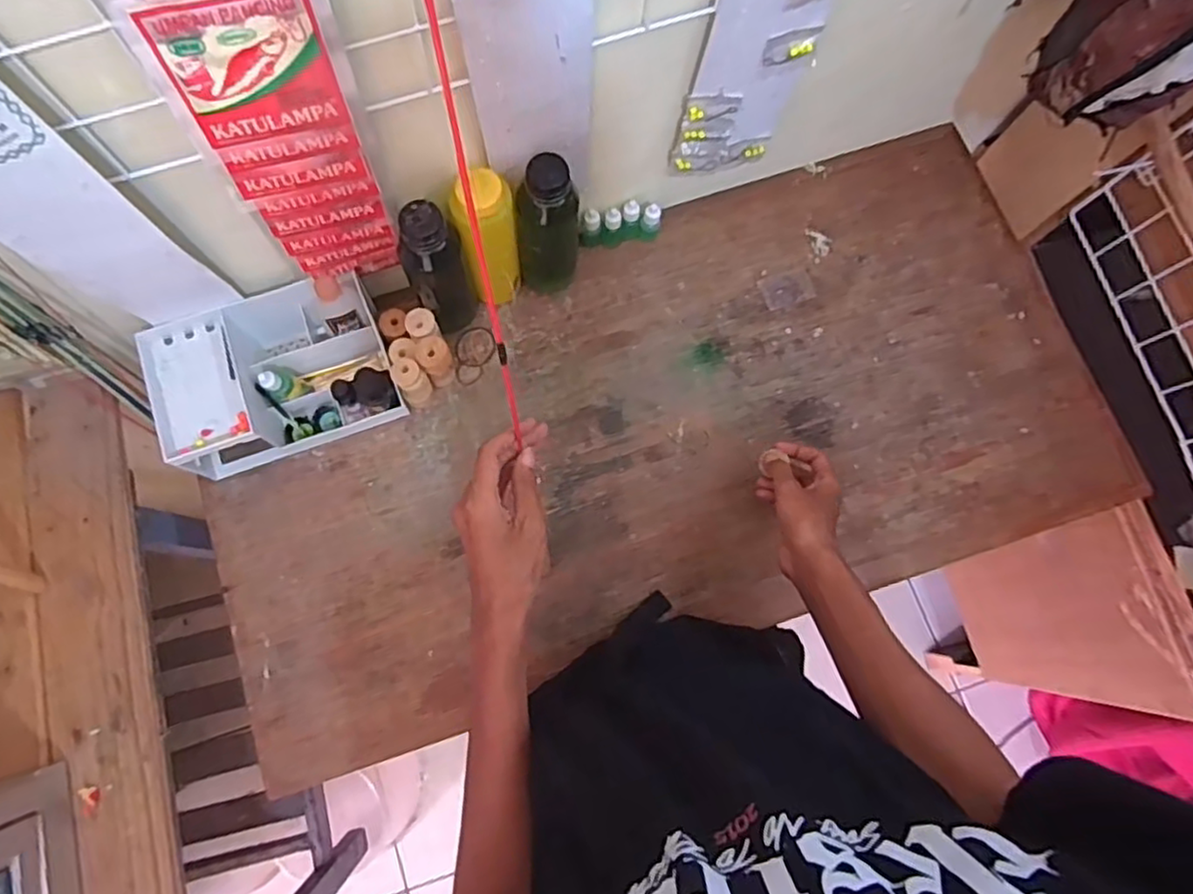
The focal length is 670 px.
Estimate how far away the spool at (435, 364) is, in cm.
73.2
